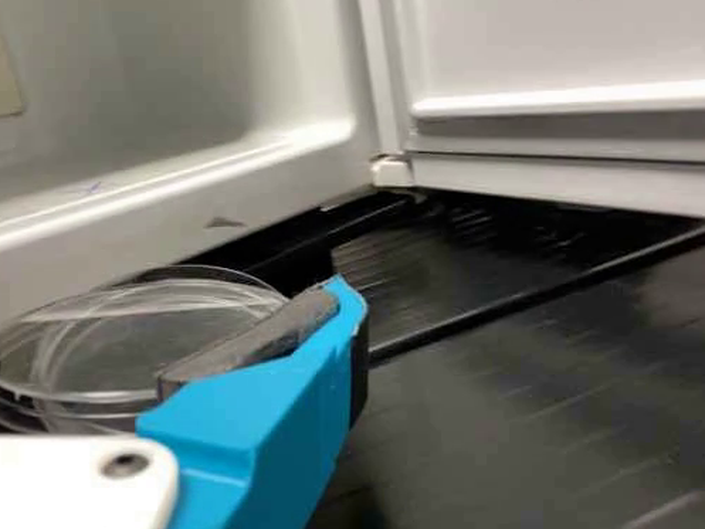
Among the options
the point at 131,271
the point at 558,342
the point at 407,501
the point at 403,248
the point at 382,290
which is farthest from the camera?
the point at 403,248

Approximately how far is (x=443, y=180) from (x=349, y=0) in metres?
0.11

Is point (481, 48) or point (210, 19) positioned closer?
point (481, 48)

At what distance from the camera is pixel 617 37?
8.94 inches

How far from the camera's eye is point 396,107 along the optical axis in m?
0.34

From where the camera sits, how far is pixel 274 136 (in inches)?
15.33

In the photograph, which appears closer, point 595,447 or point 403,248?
point 595,447

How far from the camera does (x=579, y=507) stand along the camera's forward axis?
6.38 inches

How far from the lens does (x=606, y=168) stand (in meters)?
0.25

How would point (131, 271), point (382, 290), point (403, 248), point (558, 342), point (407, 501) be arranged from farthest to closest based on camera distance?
point (403, 248)
point (382, 290)
point (131, 271)
point (558, 342)
point (407, 501)

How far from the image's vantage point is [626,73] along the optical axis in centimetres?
22.9

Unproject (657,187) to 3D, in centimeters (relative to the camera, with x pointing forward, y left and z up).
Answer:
(23.4, -11.0, 2.8)

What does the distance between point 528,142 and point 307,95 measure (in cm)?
15.1

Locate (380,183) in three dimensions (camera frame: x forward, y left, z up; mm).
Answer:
(373, -17, 48)

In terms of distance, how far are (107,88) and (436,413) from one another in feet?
1.38

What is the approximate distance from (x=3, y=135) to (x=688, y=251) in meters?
0.45

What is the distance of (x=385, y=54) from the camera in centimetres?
33.3

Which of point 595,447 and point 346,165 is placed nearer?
point 595,447

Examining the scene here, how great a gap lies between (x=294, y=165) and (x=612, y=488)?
219 millimetres

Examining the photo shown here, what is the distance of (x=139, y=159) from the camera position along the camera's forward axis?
1.321 feet

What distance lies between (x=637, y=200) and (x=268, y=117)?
241mm

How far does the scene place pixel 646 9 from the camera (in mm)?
215

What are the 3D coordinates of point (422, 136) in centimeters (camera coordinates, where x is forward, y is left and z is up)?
(33.0, -3.6, 6.7)
